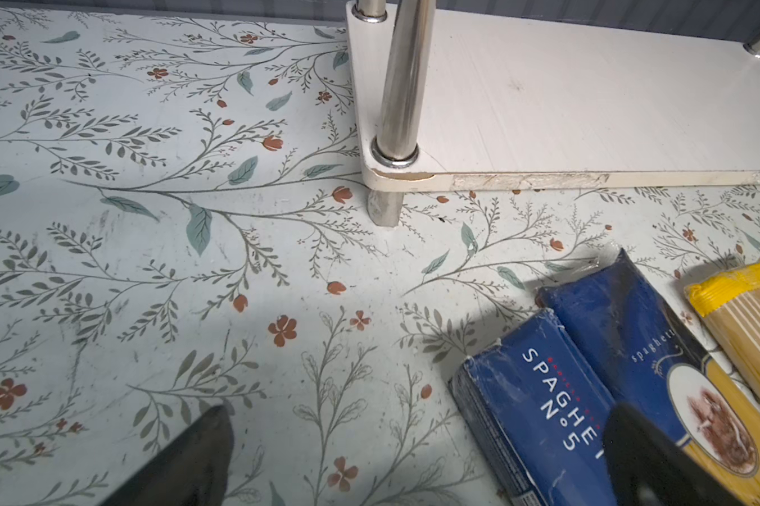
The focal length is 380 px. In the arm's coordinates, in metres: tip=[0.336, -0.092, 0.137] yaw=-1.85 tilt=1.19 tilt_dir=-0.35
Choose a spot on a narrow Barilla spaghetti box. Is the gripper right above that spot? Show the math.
Narrow Barilla spaghetti box: pixel (532, 397)
Spot straight below the gripper: (374, 492)
Error right in the picture ≈ 0.073 m
Error up in the picture ≈ 0.033 m
Picture right, in the arm's axes = (cos(yaw), sin(yaw)) = (cos(-1.85), sin(-1.85)) = (-0.276, -0.961)
Picture up, in the arm's axes = (-sin(yaw), cos(yaw)) = (0.961, -0.276)
Move = error right × picture right + error up × picture up = 0.073 × (-0.276, -0.961) + 0.033 × (0.961, -0.276) = (0.012, -0.079) m
Target = tip + move = (0.336, -0.092) + (0.012, -0.079) = (0.348, -0.171) m
Distance to move = √(0.012² + (-0.079)²) = 0.080 m
Lined up (within 0.02 m)? 0.080 ≥ 0.02, so no
